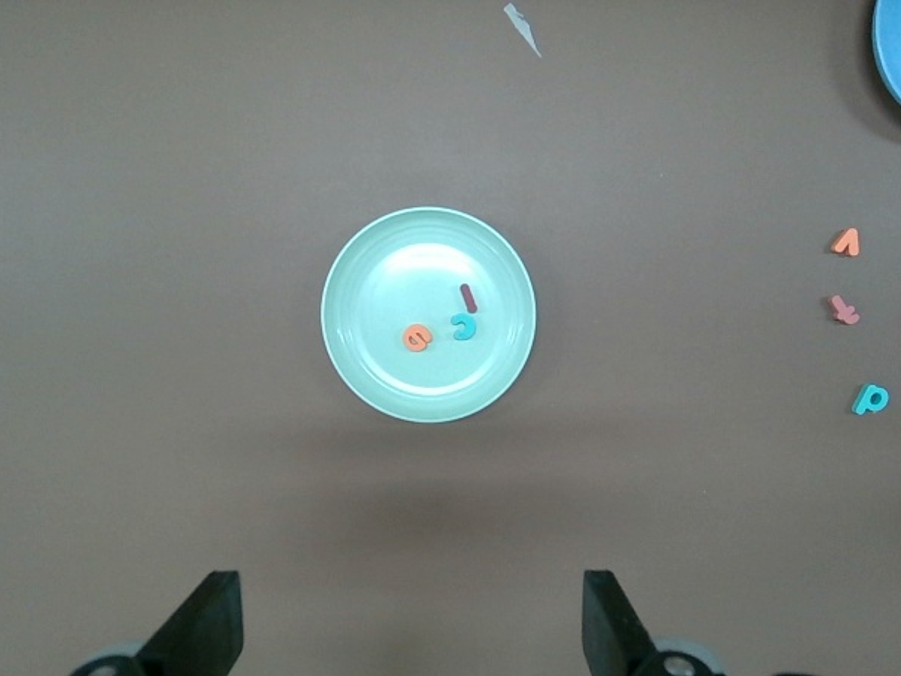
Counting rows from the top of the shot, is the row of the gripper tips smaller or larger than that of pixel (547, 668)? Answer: smaller
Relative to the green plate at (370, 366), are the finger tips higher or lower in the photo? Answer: lower
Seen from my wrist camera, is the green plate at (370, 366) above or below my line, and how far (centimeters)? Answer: up by 2.7 centimetres
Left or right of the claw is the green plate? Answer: left
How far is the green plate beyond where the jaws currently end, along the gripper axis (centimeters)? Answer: ~38.5 centimetres
